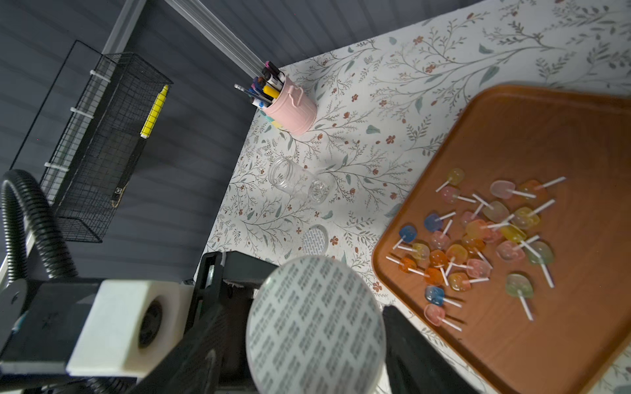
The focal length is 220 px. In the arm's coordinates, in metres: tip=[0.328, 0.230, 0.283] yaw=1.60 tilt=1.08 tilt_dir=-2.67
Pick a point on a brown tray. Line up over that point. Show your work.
Brown tray: at (526, 133)
Spot straight below the gripper: (307, 319)
Gap right in the image ≈ 0.147 m
Gap up in the image ≈ 0.190 m
Image right, in the arm's axes = (cos(yaw), sin(yaw)) = (cos(1.60), sin(1.60)) = (-0.029, 1.000)
Image up, in the arm's axes = (-sin(yaw), cos(yaw)) = (-1.000, -0.029)
Move = gap right * image right + gap up * image up = 0.147 * (-0.029, 1.000) + 0.190 * (-1.000, -0.029) = (-0.194, 0.141) m
Goal = tip + move = (0.328, 0.230) + (-0.194, 0.141) = (0.134, 0.371) m
Distance to move = sqrt((-0.194)^2 + 0.141^2) = 0.240 m
Lined up before the move (within 0.02 m)? 0.240 >= 0.02, so no
